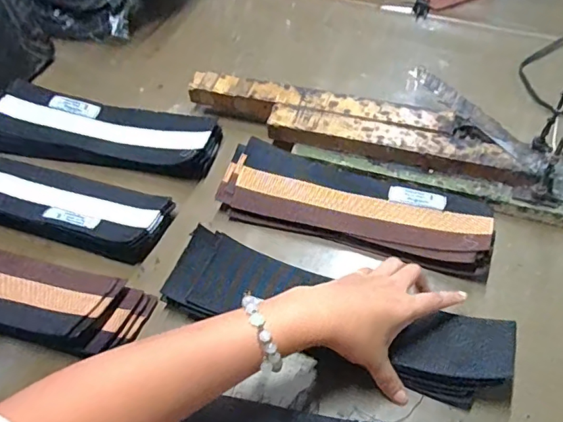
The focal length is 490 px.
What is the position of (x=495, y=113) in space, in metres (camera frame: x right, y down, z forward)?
(0.296, -0.130, 0.670)

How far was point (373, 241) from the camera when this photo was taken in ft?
1.713

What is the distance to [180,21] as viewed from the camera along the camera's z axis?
2.725ft

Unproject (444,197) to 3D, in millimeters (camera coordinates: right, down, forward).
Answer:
(182, -13, 533)

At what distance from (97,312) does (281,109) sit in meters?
0.311

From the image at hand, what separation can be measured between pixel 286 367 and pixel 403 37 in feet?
1.881

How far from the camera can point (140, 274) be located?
1.697ft

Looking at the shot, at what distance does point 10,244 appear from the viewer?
57.8 cm

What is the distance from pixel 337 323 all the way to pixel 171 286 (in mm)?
185

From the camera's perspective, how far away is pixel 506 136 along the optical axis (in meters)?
0.563

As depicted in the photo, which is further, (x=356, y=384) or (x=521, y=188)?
(x=521, y=188)

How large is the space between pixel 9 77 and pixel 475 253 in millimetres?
623

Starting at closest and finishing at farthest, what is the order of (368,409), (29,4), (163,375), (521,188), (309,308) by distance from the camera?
(163,375) < (309,308) < (368,409) < (521,188) < (29,4)

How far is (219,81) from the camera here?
0.662 metres

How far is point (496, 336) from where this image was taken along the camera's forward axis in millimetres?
408

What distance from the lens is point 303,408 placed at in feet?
1.330

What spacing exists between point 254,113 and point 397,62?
0.250 meters

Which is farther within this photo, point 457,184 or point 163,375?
point 457,184

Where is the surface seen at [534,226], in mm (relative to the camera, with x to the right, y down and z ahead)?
(284, 19, 524)

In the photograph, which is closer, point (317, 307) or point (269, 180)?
point (317, 307)

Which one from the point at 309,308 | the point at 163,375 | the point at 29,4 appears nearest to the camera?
the point at 163,375

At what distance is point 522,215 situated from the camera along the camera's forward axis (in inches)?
20.85

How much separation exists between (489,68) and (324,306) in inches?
21.40
